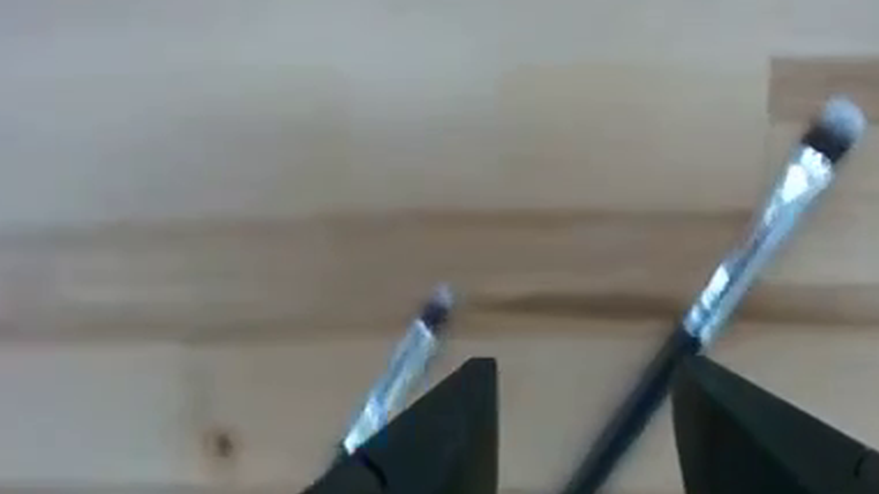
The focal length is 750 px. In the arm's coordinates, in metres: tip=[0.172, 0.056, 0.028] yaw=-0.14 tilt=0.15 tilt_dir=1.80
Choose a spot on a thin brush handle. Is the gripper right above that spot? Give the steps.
Thin brush handle: at (630, 421)
Where the gripper would land: (595, 312)
Error right in the picture ≈ 0.008 m
Error up in the picture ≈ -0.022 m
Picture right, in the arm's axes = (cos(yaw), sin(yaw)) = (cos(-0.14), sin(-0.14)) = (0.990, -0.140)
Picture up, in the arm's axes = (-sin(yaw), cos(yaw)) = (0.140, 0.990)
Move = error right · picture right + error up · picture up = 0.008 · (0.990, -0.140) + (-0.022) · (0.140, 0.990) = (0.005, -0.023) m
Goal = tip + move = (0.172, 0.056) + (0.005, -0.023) = (0.177, 0.033) m
Length of the move = √(0.005² + (-0.023)²) = 0.024 m
Lined up (within 0.02 m)? 0.024 ≥ 0.02, so no
